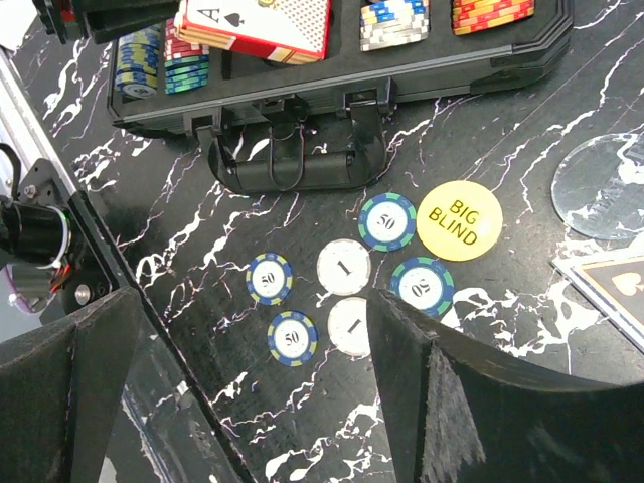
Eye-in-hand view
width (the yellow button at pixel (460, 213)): 5 centimetres
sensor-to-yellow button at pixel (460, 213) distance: 27 centimetres
